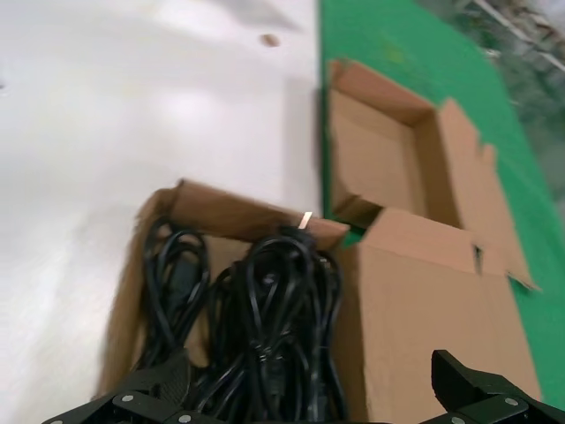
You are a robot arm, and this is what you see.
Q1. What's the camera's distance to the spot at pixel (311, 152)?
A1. It's roughly 0.464 meters from the lens.

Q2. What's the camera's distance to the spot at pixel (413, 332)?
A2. It's roughly 0.338 meters from the lens.

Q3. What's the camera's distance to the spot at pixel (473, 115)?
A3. It's roughly 0.757 meters from the lens.

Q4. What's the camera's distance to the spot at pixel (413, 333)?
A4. It's roughly 0.338 meters from the lens.

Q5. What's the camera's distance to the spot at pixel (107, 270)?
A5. It's roughly 0.288 meters from the lens.

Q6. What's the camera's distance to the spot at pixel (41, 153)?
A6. It's roughly 0.305 meters from the lens.

